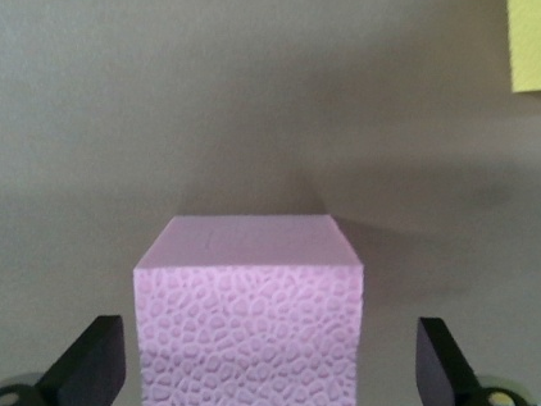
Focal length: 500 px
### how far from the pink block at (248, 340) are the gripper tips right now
1.7 inches.

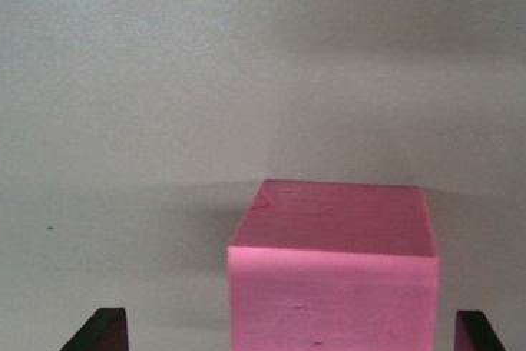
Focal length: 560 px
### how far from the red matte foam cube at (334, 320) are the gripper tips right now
0.6 inches.

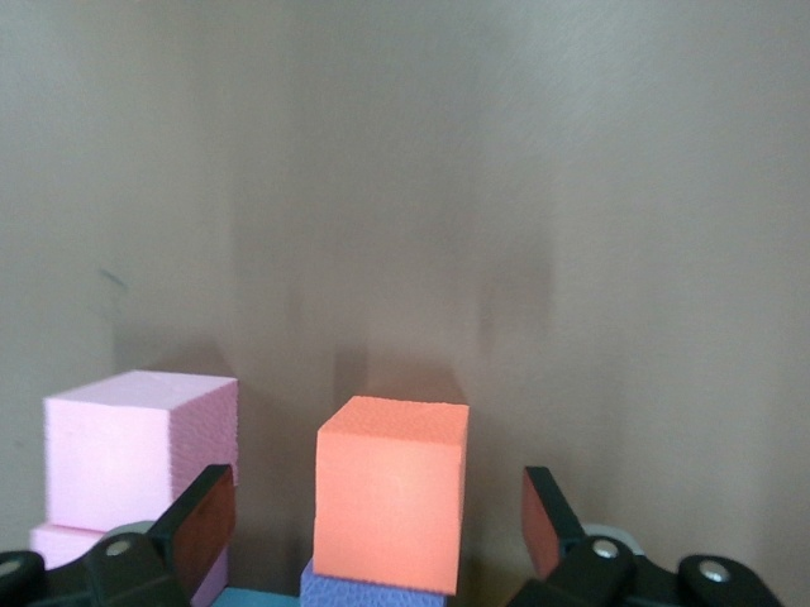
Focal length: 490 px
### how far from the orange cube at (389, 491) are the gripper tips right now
1.0 inches.

